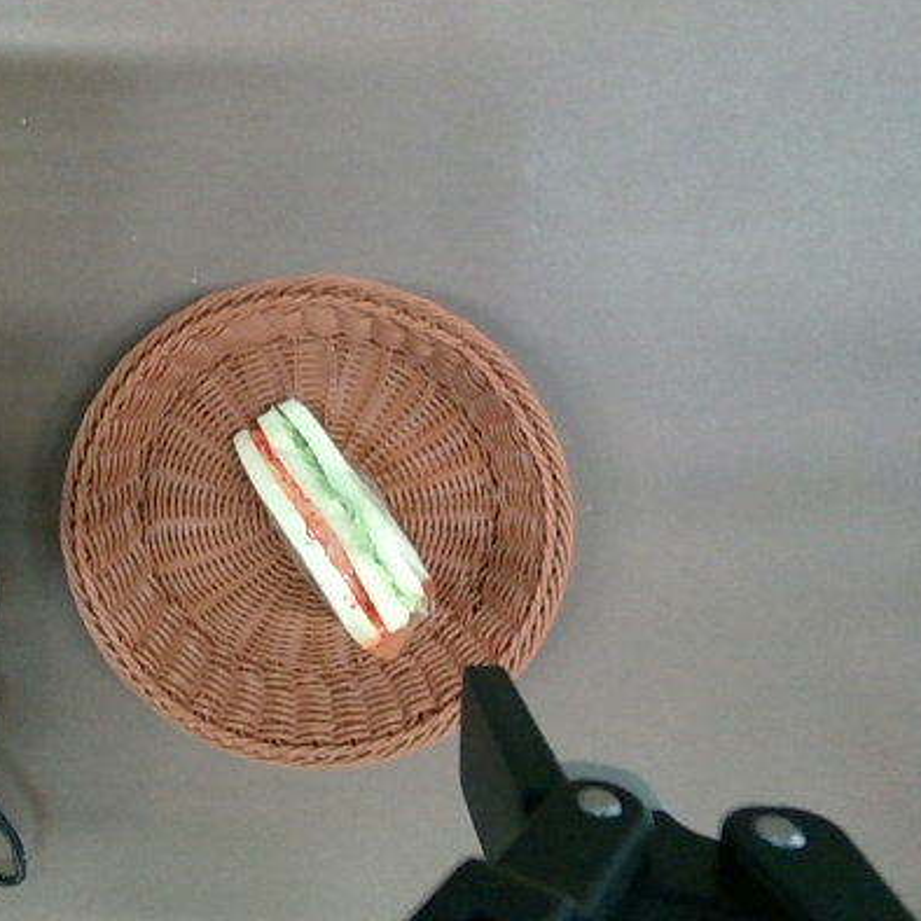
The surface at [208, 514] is 0.7 inches above the table.
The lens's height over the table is 21.7 inches.
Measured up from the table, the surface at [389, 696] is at 1.3 inches.
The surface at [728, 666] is 0.0 inches above the table.
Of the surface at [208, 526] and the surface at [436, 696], the surface at [208, 526] is lower.
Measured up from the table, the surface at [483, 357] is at 2.2 inches.
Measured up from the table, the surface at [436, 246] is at 0.0 inches.
